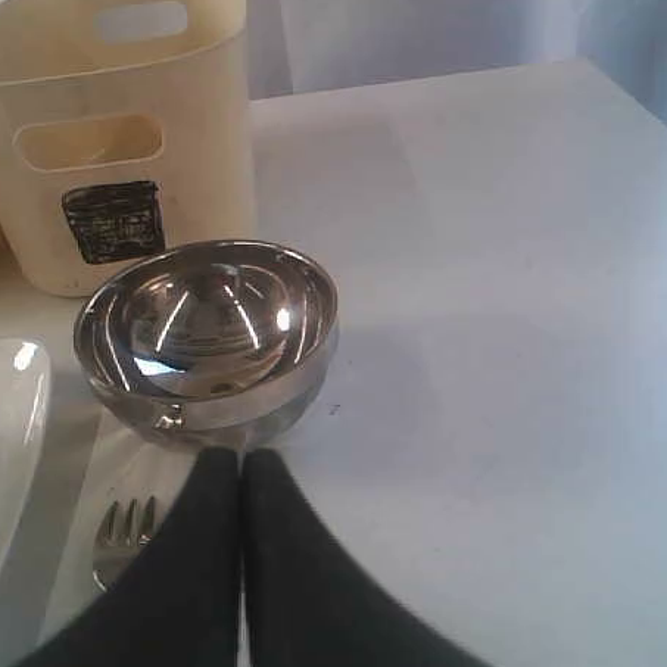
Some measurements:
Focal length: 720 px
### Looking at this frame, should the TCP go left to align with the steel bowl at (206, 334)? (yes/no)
yes

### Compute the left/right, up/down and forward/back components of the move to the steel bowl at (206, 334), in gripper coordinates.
1.2 cm left, 7.1 cm down and 24.0 cm forward

